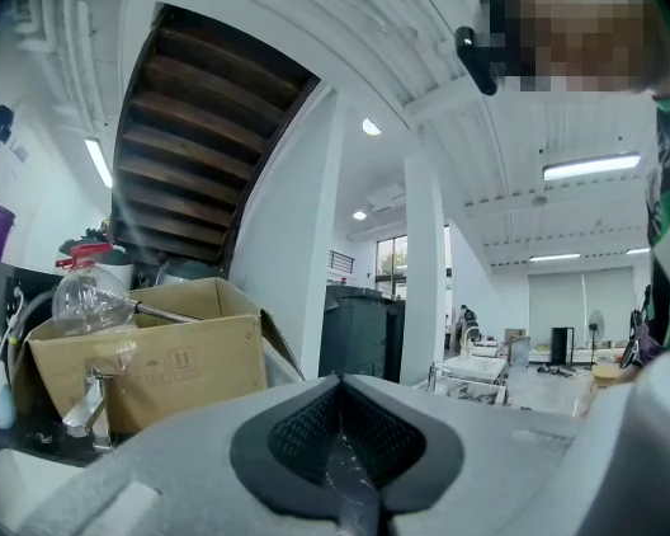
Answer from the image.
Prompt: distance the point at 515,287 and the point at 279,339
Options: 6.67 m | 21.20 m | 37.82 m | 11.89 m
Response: 6.67 m

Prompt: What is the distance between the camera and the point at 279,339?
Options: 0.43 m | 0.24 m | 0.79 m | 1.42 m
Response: 0.43 m

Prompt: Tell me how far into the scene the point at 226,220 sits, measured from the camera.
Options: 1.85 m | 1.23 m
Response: 1.85 m

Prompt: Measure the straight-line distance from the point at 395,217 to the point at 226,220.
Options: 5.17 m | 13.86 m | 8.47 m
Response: 5.17 m

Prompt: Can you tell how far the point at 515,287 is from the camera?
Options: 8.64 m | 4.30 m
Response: 4.30 m

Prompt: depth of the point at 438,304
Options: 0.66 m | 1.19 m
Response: 1.19 m

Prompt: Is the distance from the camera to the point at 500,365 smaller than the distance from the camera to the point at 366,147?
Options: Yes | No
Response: Yes

